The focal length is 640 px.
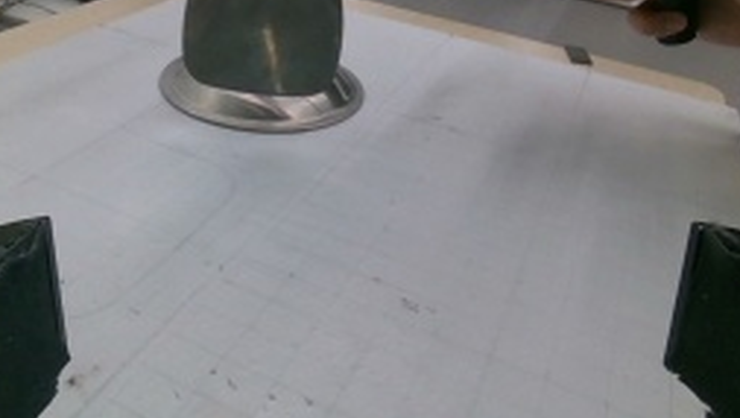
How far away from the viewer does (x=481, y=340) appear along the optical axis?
285 millimetres

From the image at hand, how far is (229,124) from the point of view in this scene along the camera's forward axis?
0.403 meters

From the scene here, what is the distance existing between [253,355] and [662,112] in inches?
16.50

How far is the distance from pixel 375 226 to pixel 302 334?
0.297ft

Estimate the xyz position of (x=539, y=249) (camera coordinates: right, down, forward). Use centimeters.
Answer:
(8.9, 2.2, 35.0)

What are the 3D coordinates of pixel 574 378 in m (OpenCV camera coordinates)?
(0.085, 0.071, 0.277)

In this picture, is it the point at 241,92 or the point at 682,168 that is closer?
the point at 241,92

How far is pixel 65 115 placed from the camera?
1.268ft

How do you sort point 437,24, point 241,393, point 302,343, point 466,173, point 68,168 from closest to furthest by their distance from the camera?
point 241,393
point 302,343
point 68,168
point 466,173
point 437,24

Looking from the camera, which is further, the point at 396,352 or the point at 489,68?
the point at 489,68

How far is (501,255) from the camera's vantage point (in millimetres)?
339

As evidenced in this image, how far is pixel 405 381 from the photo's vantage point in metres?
0.259

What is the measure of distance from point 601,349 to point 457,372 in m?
0.072

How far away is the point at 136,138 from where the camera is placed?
37.8 cm

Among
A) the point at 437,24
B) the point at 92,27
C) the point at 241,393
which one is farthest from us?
the point at 437,24

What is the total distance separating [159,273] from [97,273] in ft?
0.090

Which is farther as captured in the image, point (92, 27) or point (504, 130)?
point (92, 27)

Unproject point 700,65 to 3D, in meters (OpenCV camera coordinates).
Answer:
(1.241, -0.543, 2.544)

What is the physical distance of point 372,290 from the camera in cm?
29.9

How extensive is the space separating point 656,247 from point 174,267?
0.859 ft

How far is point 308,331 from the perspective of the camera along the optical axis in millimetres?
271

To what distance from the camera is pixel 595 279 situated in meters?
0.335

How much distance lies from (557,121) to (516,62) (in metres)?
0.109
